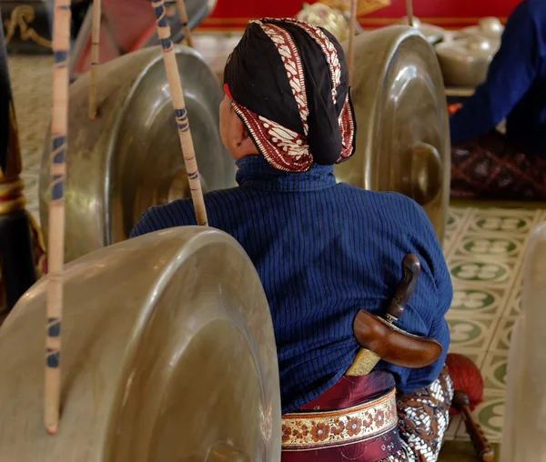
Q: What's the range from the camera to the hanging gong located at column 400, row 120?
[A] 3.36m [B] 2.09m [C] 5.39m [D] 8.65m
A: A
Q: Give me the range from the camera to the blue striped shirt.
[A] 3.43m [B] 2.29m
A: B
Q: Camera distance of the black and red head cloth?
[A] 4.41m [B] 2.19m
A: B
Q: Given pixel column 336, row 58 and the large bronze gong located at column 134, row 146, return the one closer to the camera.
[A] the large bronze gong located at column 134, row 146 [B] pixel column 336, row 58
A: B
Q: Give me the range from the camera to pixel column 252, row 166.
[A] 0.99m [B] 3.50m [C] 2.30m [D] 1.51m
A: C
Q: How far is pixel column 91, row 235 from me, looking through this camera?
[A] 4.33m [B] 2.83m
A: B
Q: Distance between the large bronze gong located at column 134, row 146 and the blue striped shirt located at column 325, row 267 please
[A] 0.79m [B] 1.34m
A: A
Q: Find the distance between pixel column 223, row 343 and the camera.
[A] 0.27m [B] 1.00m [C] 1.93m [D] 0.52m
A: C
